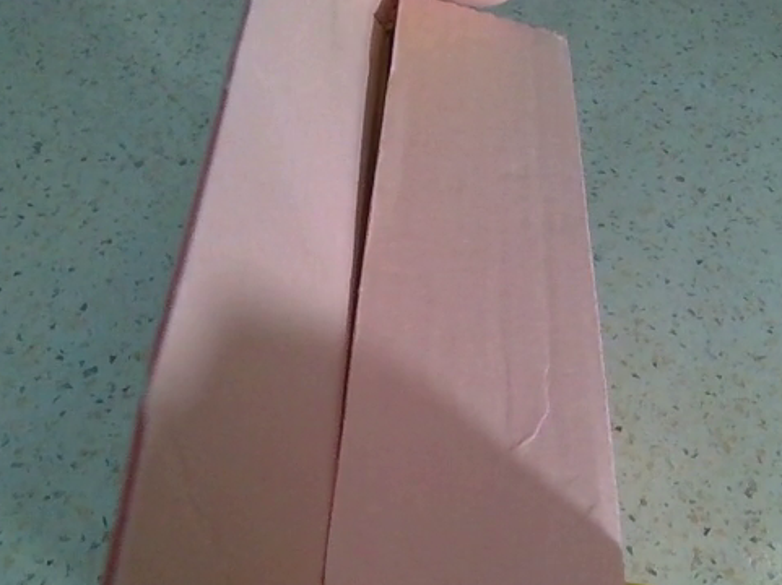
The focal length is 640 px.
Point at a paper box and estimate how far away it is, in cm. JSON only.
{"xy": [364, 582], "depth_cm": 7.2}
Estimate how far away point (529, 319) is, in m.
0.096
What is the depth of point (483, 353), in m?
0.091
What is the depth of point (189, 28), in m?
0.310
